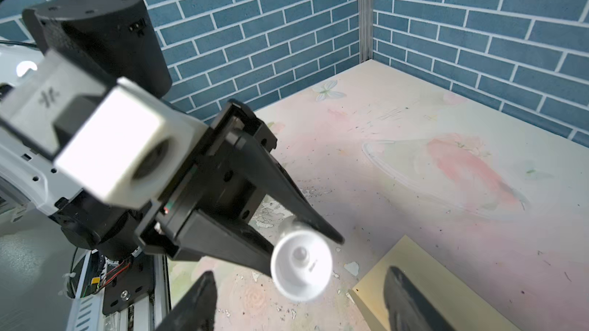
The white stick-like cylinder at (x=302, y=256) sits 0.117 m from the camera.
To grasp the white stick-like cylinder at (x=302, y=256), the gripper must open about 0.028 m.
